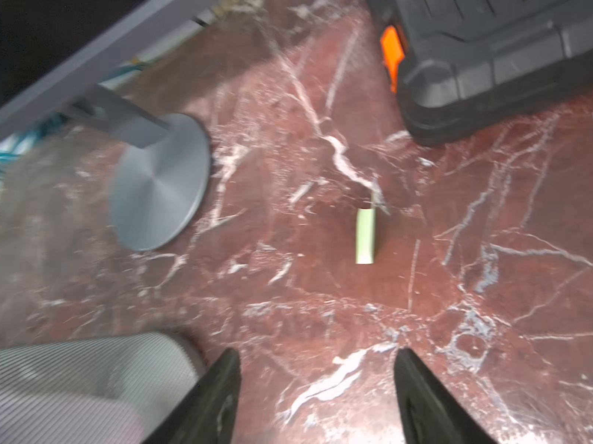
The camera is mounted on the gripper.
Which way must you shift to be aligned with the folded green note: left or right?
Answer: right
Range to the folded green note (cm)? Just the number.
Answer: 22.8
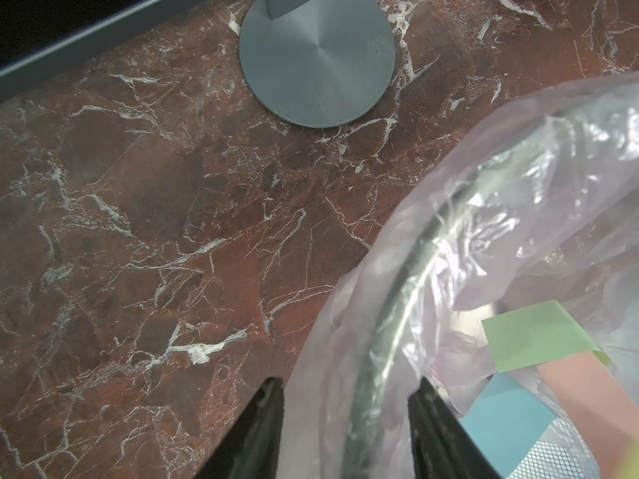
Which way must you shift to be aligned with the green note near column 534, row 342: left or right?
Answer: right
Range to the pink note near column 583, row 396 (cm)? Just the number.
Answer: 18.3
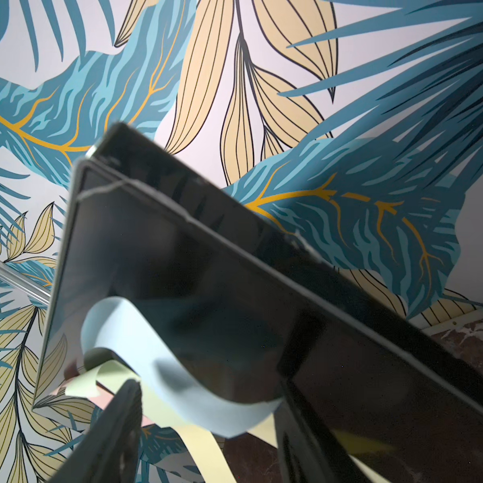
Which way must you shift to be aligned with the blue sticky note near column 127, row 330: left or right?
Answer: left
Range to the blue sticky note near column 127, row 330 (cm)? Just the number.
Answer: 9.9
